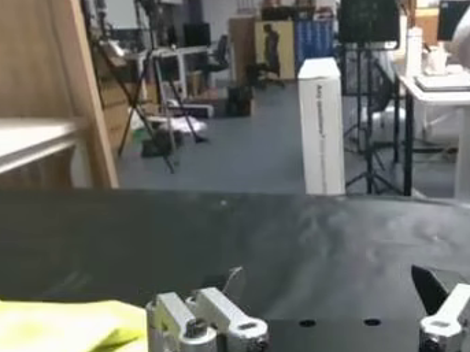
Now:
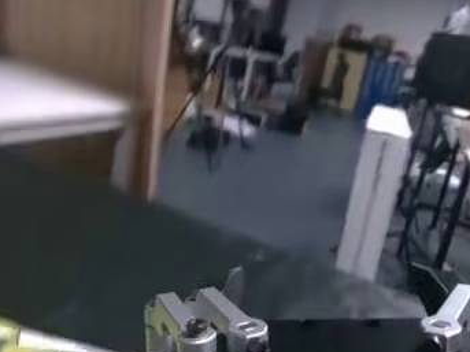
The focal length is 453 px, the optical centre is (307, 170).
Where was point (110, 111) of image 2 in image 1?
[52, 135]
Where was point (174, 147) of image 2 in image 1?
[130, 160]
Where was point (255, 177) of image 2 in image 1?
[218, 165]
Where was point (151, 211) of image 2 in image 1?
[118, 196]
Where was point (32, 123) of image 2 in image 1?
out of view
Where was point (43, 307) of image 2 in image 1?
[47, 282]
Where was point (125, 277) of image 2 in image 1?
[110, 246]
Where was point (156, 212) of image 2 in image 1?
[123, 196]
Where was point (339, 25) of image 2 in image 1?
out of view
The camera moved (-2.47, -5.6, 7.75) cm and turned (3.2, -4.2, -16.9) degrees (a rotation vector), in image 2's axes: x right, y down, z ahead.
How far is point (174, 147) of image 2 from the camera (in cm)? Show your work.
Match in image 1: (130, 160)
Lens distortion: small
With the camera's turn undone = (130, 160) rotated by (-3.2, 4.2, 16.9) degrees = (174, 140)
Disparity in y = 140 - 147 = -7 px, too small to triangulate
Depth by eye: about 367.6 cm
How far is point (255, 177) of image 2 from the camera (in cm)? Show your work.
Match in image 1: (218, 165)
Lens distortion: small
With the camera's turn undone = (218, 165) rotated by (-3.2, 4.2, 16.9) degrees = (253, 169)
Disparity in y = 169 - 177 = -8 px, too small to triangulate
Depth by eye: about 342.3 cm
